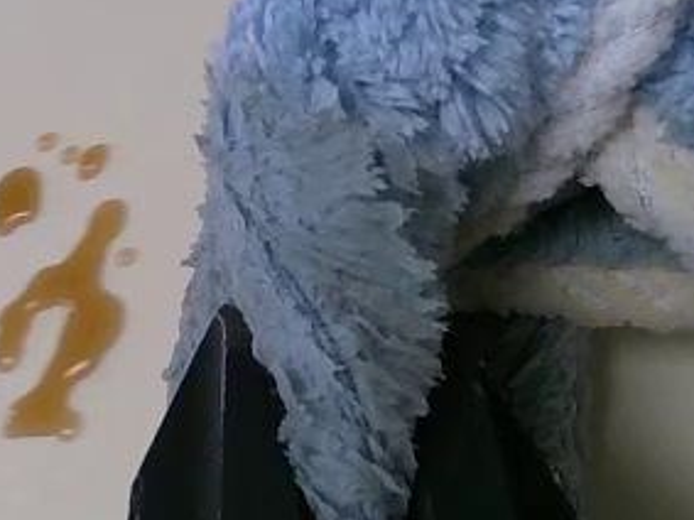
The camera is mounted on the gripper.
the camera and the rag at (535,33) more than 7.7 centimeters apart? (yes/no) Yes
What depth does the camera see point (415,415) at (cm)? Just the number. 9.3
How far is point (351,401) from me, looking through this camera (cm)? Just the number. 9.0
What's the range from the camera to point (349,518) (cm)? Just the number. 8.5
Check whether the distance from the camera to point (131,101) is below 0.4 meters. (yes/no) Yes
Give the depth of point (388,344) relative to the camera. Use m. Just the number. 0.095
